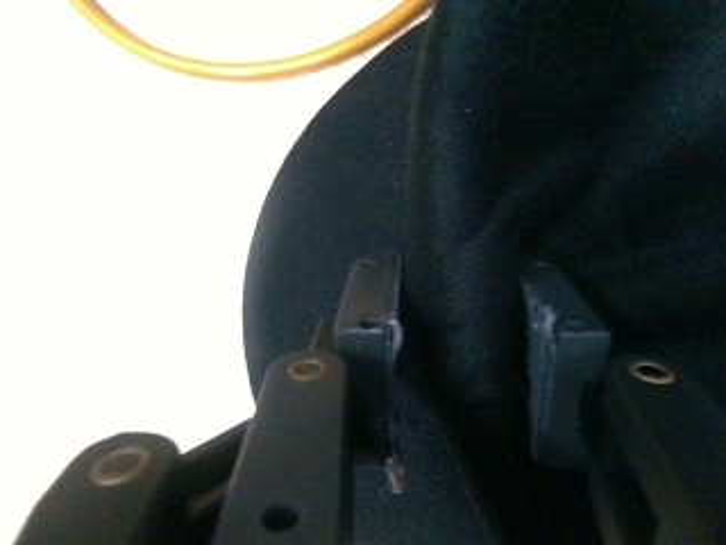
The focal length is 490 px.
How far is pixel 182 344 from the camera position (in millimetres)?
161

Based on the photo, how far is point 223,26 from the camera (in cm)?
16.0

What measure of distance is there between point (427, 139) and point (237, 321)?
90 mm

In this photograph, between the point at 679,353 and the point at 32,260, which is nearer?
the point at 679,353

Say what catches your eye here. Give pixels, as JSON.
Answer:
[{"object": "gold ring", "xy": [250, 53]}]

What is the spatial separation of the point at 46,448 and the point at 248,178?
0.111m

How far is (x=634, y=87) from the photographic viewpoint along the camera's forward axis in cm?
10.2

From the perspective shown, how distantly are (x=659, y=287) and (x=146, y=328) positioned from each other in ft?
0.485

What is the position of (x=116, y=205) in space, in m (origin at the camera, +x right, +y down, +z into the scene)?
(-0.079, -0.022, 0.166)

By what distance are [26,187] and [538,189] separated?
6.50 inches

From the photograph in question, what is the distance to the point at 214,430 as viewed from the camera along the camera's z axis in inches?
6.21

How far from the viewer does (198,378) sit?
159mm

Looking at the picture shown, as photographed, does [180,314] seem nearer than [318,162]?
No

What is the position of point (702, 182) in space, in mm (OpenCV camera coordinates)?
(74, -20, 102)

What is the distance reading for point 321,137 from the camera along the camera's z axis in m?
0.139

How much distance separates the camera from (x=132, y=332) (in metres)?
0.164

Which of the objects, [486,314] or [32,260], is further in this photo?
[32,260]

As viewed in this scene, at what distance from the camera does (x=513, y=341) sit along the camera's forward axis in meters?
0.092
